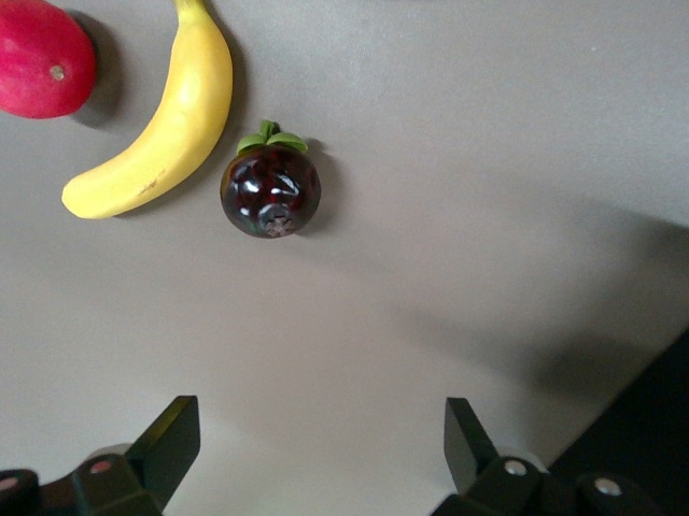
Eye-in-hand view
Tell me how wide the small dark purple fruit seen at (269,190) is.
=> It measures about 0.059m.
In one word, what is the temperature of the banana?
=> Unknown
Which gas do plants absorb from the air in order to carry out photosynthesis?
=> Plants absorb carbon dioxide for photosynthesis.
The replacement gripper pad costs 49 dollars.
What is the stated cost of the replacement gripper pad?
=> 49 dollars
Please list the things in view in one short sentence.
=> The view contains a reddish-pink round fruit, a banana, a glossy dark fruit with green leaves, and black gripper fingers on a grey surface.
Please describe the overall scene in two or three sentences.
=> Several fruit-like objects, including a yellow banana, rest on a plain, smooth grey surface in the upper left of the view. Two black gripper fingers extend into the frame from the bottom edge, and soft shadows fall across the right side.
